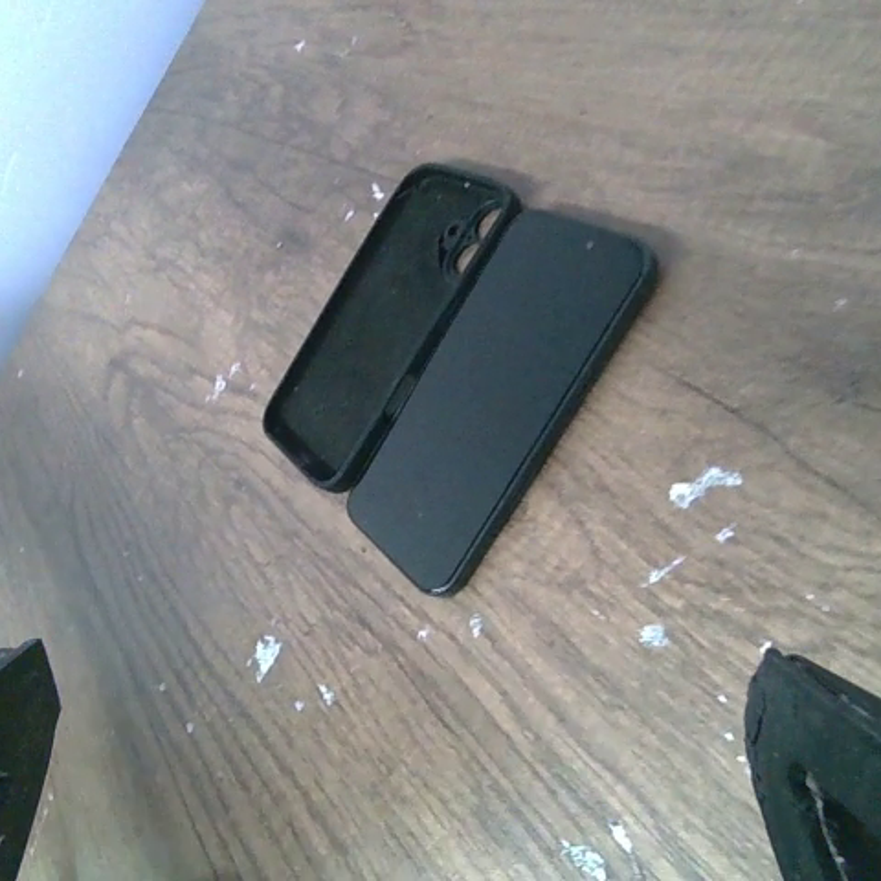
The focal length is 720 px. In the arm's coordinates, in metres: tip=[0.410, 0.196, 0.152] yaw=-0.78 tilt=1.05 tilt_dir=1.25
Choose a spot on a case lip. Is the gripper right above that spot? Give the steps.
Case lip: at (353, 467)
Where the gripper would land: (718, 743)
Error right in the image ~ -0.127 m
Error up in the image ~ 0.113 m
Image right, in the arm's axes = (cos(yaw), sin(yaw)) = (cos(-0.78), sin(-0.78)) = (0.711, -0.703)
Image up, in the arm's axes = (-sin(yaw), cos(yaw)) = (0.703, 0.711)
Move = error right * image right + error up * image up = -0.127 * (0.711, -0.703) + 0.113 * (0.703, 0.711) = (-0.011, 0.170) m
Goal = tip + move = (0.410, 0.196) + (-0.011, 0.170) = (0.399, 0.366) m
Length of the move = sqrt((-0.011)**2 + 0.170**2) = 0.170 m
Lined up (within 0.02 m)? 0.170 >= 0.02, so no
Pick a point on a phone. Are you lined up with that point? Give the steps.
Phone: at (547, 311)
Where the gripper would land: (718, 743)
Error right in the image ~ -0.030 m
Error up in the image ~ 0.149 m
Image right, in the arm's axes = (cos(yaw), sin(yaw)) = (cos(-0.78), sin(-0.78)) = (0.711, -0.703)
Image up, in the arm's axes = (-sin(yaw), cos(yaw)) = (0.703, 0.711)
Move = error right * image right + error up * image up = -0.030 * (0.711, -0.703) + 0.149 * (0.703, 0.711) = (0.083, 0.127) m
Goal = tip + move = (0.410, 0.196) + (0.083, 0.127) = (0.493, 0.323) m
Length of the move = sqrt(0.083**2 + 0.127**2) = 0.152 m
Lined up (within 0.02 m)? 0.152 >= 0.02, so no
